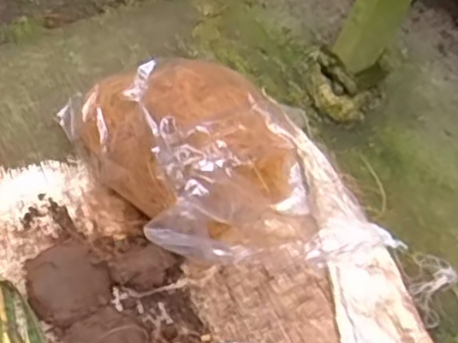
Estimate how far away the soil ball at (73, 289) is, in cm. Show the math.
Edge pixels: (32, 307), (106, 266)
True size ≈ 10.5 cm
Size in the image = √((106 − 32)² + (307 − 266)²) = 85 px
Focal length ≈ 650 px
Distance = focal length × true size ÷ size in the image = 650 × 10.5 ÷ 85 = 80.3 cm
